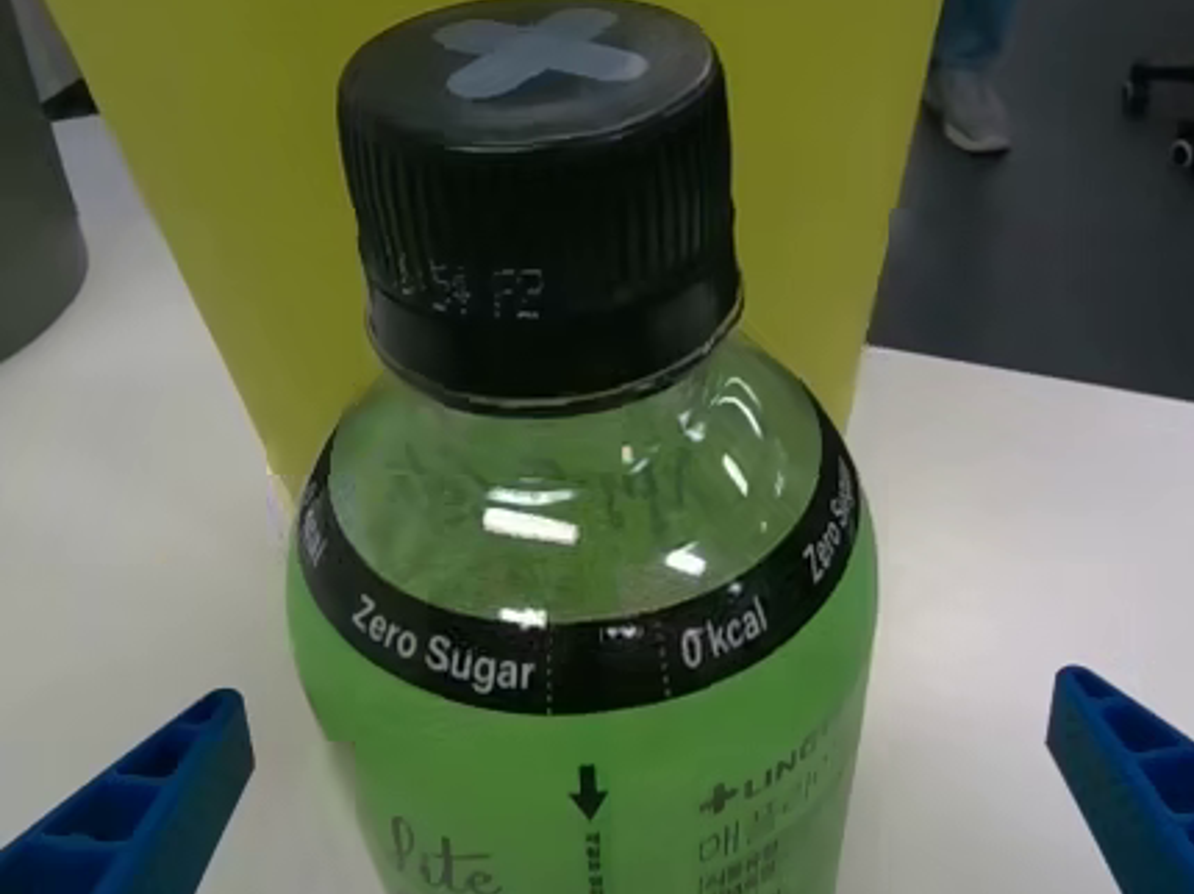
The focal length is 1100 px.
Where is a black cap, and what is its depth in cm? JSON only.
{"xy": [506, 198], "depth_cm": 7.5}
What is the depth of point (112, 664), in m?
0.294
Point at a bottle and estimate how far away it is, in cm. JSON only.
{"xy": [584, 628], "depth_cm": 9.0}
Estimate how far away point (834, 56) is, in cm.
18.5
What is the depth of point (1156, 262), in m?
1.630
